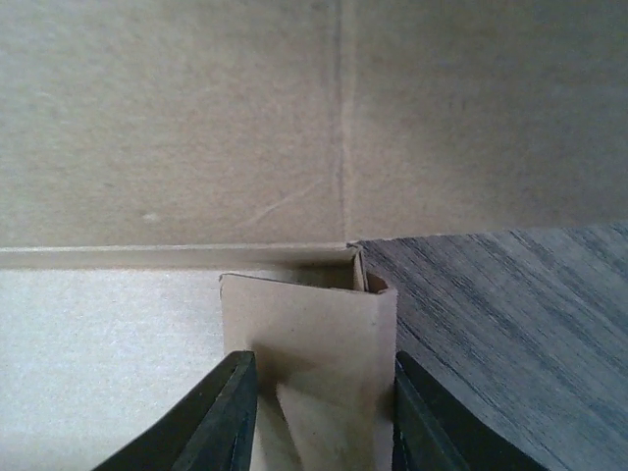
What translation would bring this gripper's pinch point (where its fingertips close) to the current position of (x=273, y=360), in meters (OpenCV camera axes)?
(-0.012, -0.002, 0.004)

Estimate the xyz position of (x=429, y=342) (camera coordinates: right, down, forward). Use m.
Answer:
(0.038, 0.035, 0.125)

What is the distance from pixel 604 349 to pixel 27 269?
0.647 feet

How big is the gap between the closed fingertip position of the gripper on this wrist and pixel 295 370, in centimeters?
0.6

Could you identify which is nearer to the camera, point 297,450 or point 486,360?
point 297,450

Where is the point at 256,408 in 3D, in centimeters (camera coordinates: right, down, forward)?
(-1.5, 4.7, 10.4)

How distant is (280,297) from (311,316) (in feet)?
0.04

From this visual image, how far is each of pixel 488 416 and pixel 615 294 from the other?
0.184ft

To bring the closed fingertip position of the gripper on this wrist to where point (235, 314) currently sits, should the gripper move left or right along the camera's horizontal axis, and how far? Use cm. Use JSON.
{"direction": "left", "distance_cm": 2.4}

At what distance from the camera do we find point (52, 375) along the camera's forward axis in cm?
13.6

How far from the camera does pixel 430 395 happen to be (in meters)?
0.07

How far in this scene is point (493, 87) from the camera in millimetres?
120

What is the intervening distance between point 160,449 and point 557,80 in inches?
5.62

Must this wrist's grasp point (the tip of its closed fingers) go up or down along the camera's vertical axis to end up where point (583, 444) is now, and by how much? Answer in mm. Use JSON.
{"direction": "down", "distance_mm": 33}

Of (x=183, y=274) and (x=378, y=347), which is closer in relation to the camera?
(x=378, y=347)

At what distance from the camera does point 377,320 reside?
0.08 meters

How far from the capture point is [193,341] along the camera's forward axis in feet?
0.43

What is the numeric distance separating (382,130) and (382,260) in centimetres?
4.2

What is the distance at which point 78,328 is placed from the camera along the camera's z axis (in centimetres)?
13.5

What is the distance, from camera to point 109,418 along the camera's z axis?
134 mm

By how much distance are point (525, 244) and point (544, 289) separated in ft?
0.05

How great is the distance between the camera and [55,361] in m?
0.14

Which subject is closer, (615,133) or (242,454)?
(242,454)

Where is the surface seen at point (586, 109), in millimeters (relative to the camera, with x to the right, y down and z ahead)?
(87, -40, 120)

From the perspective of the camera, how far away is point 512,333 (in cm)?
12.3
